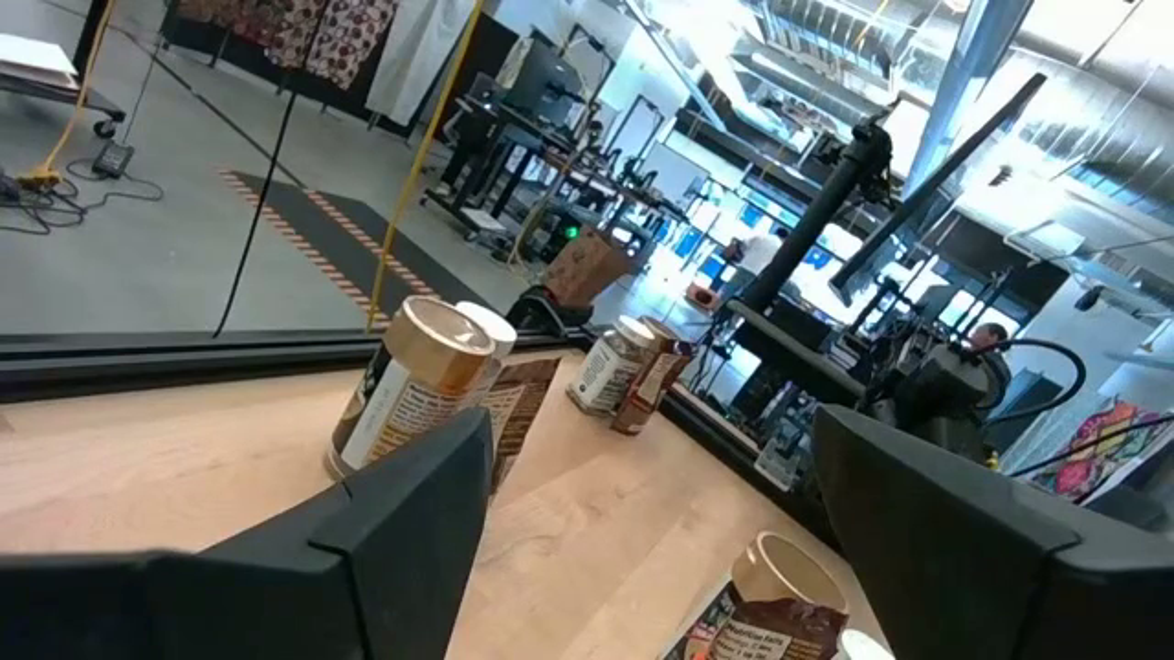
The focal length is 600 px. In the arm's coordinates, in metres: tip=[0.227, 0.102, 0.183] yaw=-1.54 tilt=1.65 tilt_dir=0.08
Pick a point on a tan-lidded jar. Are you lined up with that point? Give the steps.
Tan-lidded jar: pixel (430, 360)
Spot straight below the gripper: below the picture
Offset right in the picture ≈ -0.059 m
Offset up in the picture ≈ 0.198 m
Picture right, in the arm's axes = (cos(yaw), sin(yaw)) = (cos(-1.54), sin(-1.54)) = (0.031, -1.000)
Picture up, in the arm's axes = (-sin(yaw), cos(yaw)) = (1.000, 0.031)
Move = offset right * picture right + offset up * picture up = -0.059 * (0.031, -1.000) + 0.198 * (1.000, 0.031) = (0.196, 0.065) m
New position = tip + move = (0.227, 0.102) + (0.196, 0.065) = (0.423, 0.167) m
Distance to move = sqrt(0.196^2 + 0.065^2) = 0.206 m
Lined up (within 0.02 m)? 0.206 >= 0.02, so no
